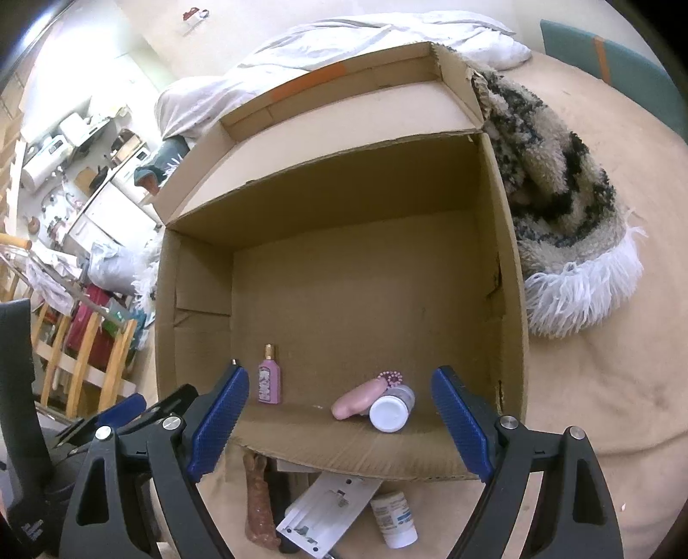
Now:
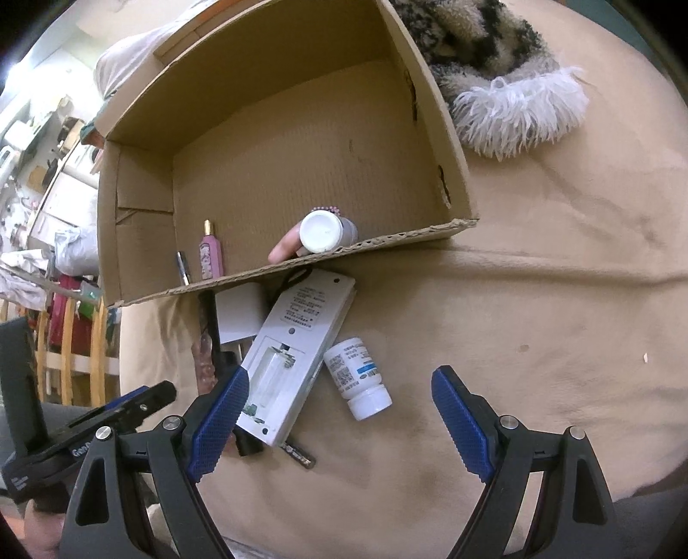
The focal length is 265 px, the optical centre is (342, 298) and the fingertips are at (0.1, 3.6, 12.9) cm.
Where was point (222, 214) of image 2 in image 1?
[284, 341]
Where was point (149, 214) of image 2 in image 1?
[207, 316]
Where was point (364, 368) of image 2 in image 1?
[403, 516]
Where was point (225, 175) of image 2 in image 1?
[291, 301]
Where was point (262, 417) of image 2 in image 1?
[314, 537]
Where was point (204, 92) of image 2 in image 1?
[280, 211]
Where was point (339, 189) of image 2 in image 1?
[404, 355]
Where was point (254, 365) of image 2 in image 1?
[313, 501]
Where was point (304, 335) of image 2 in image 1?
[359, 487]
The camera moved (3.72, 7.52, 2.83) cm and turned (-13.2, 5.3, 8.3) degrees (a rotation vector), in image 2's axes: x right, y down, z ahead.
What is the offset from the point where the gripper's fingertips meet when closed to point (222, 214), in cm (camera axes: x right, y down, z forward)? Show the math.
In image 1: (284, 341)
Lens distortion: too large to triangulate
Depth by eye ≈ 23.0 cm
Right of the camera ≈ -11.6 cm
Down from the camera ≈ -8.1 cm
From the fingertips = (right, down, depth) − fingertips = (-11.6, -8.1, 23.0) − (0.1, 3.6, 12.9) = (-11.7, -11.7, 10.1) cm
Between the fingers? no
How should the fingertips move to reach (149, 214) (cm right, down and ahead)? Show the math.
In image 1: (207, 316)
Lens distortion: too large to triangulate
Depth by eye ≈ 22.1 cm
Right of the camera ≈ -20.9 cm
Down from the camera ≈ -9.1 cm
From the fingertips = (right, down, depth) − fingertips = (-20.9, -9.1, 22.1) − (0.1, 3.6, 12.9) = (-21.0, -12.7, 9.2) cm
Between the fingers? no
